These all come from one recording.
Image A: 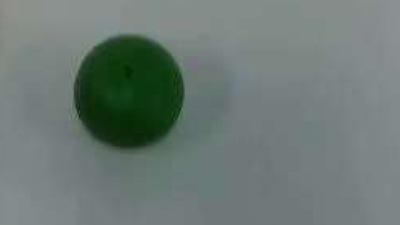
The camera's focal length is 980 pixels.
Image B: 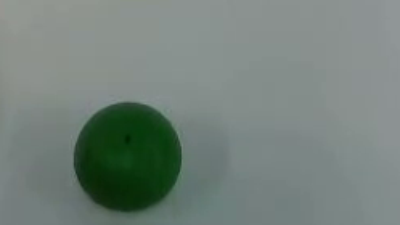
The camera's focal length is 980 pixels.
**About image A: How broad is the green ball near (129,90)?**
0.044 m

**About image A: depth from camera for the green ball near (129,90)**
0.380 m

